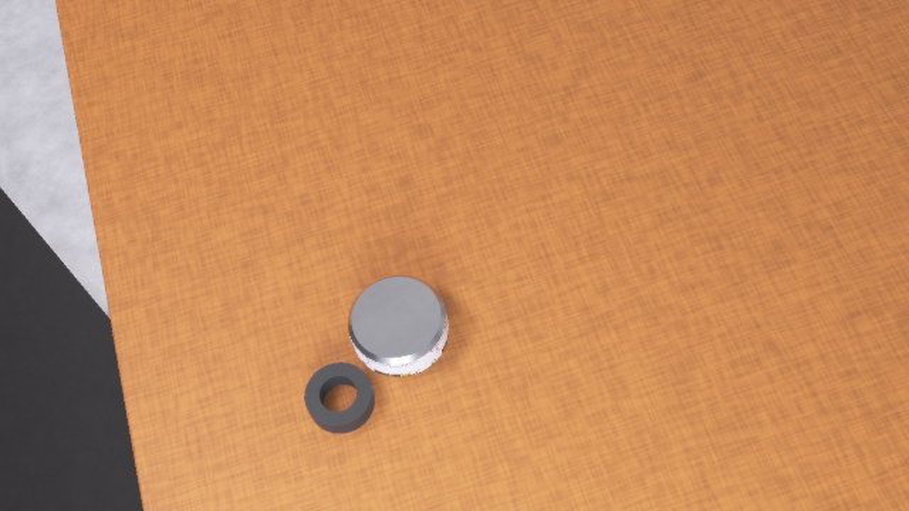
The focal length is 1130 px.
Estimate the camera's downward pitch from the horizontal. 61 degrees.
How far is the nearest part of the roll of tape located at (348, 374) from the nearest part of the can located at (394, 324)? 0.3 inches.
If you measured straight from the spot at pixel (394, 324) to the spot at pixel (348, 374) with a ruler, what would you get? 2.2 inches.
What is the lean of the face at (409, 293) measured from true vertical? 90 degrees.
